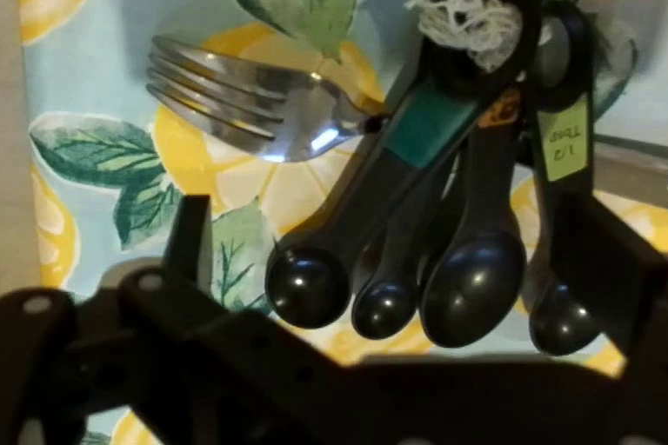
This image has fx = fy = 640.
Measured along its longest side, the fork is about 68 mm.
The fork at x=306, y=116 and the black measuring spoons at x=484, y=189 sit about 62 mm from each other.
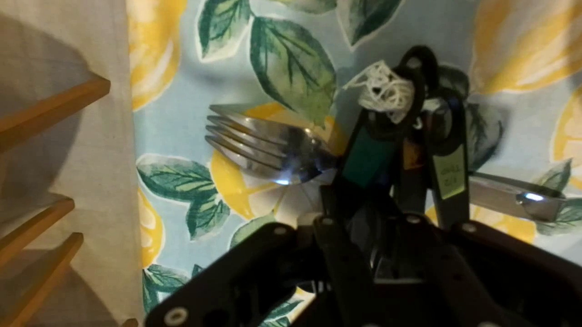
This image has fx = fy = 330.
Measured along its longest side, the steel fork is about 66 mm.
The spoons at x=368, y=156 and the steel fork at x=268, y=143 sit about 49 mm from each other.
